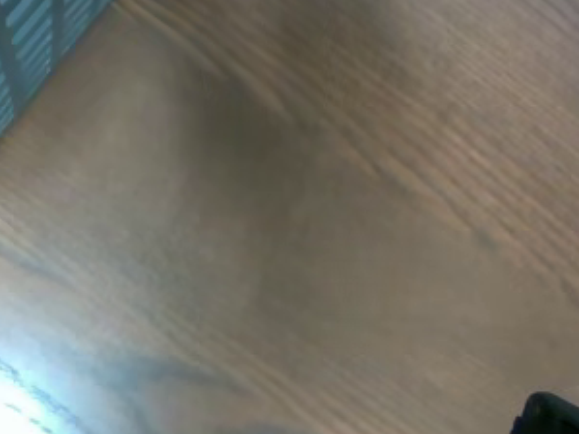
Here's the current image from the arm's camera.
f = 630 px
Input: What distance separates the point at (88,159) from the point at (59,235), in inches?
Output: About 2.2 in.
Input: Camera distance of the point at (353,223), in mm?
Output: About 476 mm.
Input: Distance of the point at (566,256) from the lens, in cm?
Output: About 52.1 cm.
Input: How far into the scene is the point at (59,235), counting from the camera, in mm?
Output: About 415 mm.
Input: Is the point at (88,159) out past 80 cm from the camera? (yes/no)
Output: No.
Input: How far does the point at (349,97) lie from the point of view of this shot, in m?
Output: About 0.486 m.
